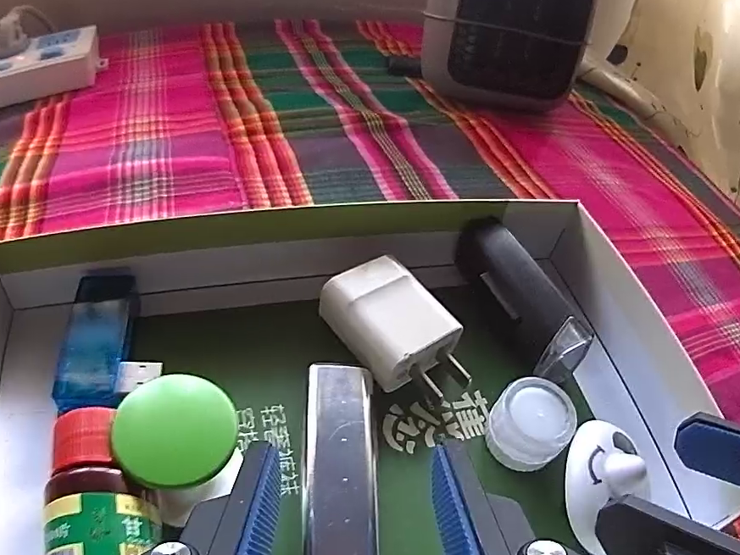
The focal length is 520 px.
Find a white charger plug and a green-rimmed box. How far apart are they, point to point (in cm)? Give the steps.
White charger plug: at (388, 319), depth ≈ 17.1 cm
Green-rimmed box: at (228, 285), depth ≈ 19.1 cm
Gap in the image plane ≈ 5.9 cm
Depth gap = 19.1 - 17.1 = 2.0 cm
Total distance = √(gap in the image plane² + depth gap²) = √(5.9² + 2.0²) = 6.2 cm
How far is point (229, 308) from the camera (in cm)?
19.1
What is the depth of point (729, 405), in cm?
19.3
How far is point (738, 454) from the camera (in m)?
0.121
